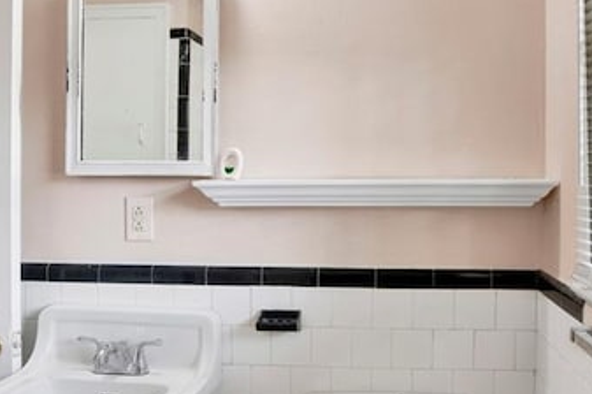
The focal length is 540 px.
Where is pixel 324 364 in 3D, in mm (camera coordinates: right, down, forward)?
(81, 464, 1490)

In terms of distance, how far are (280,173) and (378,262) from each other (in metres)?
0.37

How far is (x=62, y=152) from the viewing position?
5.34 ft

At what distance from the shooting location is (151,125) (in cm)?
155

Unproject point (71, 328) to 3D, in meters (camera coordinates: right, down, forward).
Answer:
(-0.64, 0.37, 1.60)

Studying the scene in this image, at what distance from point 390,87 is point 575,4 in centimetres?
49

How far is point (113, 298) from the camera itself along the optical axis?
1601 mm

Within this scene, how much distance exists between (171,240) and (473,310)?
87cm

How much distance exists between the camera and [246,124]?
1.53 m

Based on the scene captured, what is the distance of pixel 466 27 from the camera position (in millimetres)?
1426

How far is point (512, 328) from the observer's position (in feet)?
4.67

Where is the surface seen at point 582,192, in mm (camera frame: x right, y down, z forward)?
(616, -10, 1111)

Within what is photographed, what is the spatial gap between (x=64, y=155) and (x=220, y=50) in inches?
21.9

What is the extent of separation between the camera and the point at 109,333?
1.58 meters

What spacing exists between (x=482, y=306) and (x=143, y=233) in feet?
3.21

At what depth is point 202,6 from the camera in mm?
1510

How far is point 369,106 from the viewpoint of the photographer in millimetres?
1470

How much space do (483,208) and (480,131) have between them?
8.3 inches
